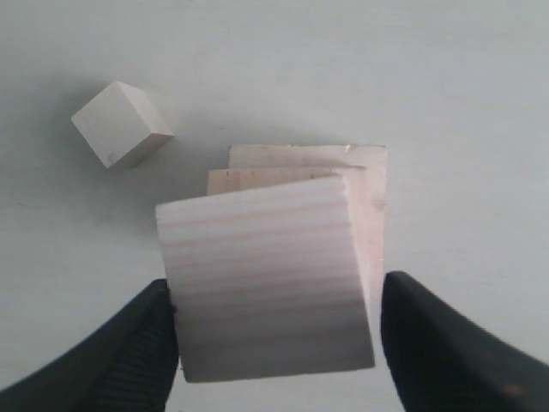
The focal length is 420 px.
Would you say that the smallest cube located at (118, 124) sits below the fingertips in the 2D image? No
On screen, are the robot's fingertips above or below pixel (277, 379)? Above
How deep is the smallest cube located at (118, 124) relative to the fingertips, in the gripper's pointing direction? 16.9 cm
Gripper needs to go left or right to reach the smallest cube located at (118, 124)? Left
